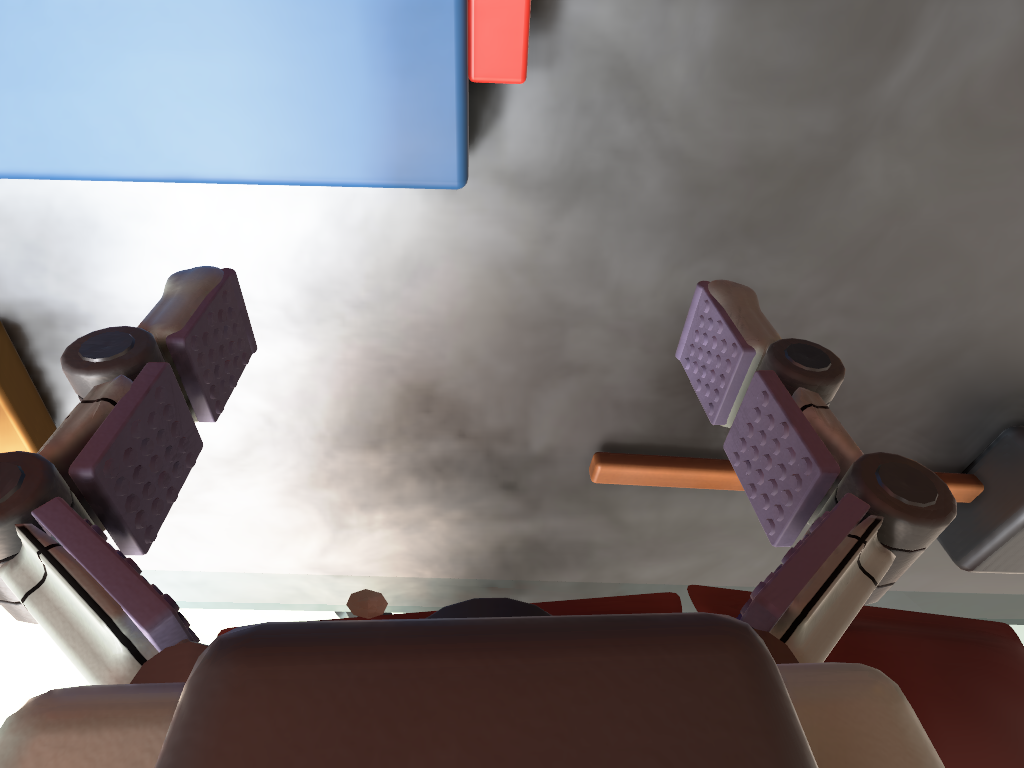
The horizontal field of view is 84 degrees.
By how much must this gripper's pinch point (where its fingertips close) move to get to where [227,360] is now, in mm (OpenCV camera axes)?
(-53, 12, -15)

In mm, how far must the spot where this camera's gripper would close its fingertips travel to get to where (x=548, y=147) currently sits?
103

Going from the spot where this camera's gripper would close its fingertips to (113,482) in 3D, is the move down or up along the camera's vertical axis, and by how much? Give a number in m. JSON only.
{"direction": "down", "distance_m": 0.033}

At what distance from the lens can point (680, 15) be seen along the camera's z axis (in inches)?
7.30

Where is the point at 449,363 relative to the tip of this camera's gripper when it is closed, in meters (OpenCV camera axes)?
(-0.021, 0.008, 0.136)

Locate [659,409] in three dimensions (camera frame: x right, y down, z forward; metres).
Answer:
(0.079, 0.014, 0.302)

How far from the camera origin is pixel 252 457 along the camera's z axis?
309mm

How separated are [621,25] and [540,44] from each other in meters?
0.027

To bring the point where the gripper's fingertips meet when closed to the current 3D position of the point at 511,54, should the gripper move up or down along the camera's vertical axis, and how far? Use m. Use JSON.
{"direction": "up", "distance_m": 0.080}

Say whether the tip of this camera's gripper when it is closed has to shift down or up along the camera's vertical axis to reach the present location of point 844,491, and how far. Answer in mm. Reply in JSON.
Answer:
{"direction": "down", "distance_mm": 35}

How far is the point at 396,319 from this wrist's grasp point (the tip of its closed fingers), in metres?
0.126

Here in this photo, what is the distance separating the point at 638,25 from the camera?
0.187 meters

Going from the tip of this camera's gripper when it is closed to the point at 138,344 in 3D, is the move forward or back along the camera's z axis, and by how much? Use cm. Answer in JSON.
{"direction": "back", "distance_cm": 3.7}

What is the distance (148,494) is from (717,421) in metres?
0.112

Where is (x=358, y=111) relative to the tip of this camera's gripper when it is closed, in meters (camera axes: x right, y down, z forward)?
(-0.037, -0.066, 0.034)

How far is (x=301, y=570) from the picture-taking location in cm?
38.3

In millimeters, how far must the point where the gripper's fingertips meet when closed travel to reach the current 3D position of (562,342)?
135

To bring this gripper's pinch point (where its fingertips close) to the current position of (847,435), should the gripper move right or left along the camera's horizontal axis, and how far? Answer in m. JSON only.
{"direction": "right", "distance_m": 0.068}

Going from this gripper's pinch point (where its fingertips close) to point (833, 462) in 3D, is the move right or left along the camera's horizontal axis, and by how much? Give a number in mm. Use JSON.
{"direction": "right", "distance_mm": 62}

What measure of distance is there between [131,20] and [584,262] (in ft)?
0.552
